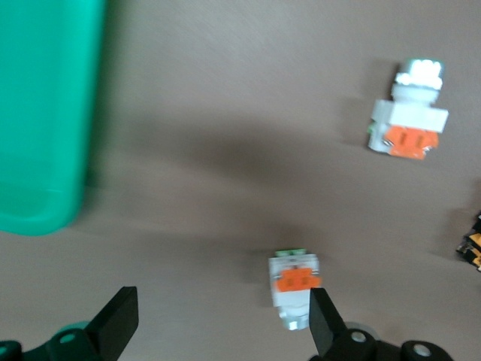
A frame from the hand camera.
finger alignment to the green tray @ (49, 37):
Left by 4.7 inches, then up by 6.2 inches.
the green tray @ (49, 37) z-depth:
7.6 inches.
